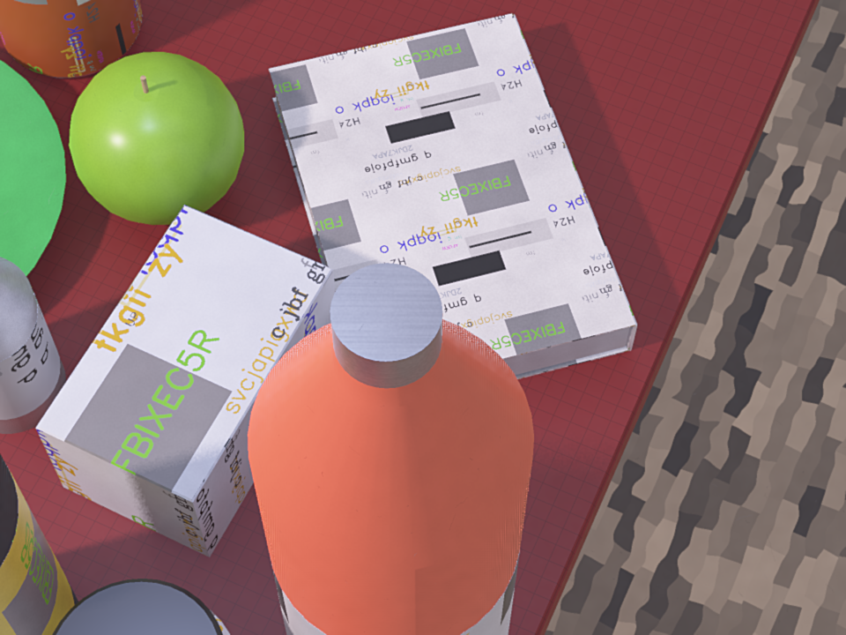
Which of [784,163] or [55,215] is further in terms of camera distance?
[784,163]

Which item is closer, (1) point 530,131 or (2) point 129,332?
(2) point 129,332

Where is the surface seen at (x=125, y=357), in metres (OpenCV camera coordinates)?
(-0.127, 0.017, 0.720)

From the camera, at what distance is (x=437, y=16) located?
0.891 metres

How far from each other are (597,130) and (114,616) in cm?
38.6

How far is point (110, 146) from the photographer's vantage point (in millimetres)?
770

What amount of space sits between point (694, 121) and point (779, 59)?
61 millimetres

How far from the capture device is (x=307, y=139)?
82.2 centimetres

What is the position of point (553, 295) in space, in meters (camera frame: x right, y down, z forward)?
(0.061, -0.010, 0.780)

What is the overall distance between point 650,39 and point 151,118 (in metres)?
0.275

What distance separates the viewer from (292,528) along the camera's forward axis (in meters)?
0.501

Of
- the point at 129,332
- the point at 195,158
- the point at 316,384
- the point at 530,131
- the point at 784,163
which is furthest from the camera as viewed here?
the point at 784,163

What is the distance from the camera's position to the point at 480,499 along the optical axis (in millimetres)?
495

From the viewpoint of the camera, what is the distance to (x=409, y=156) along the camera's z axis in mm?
817

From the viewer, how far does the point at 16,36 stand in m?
0.845

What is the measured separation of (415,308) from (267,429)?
3.12 inches

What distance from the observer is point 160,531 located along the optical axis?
74.6cm
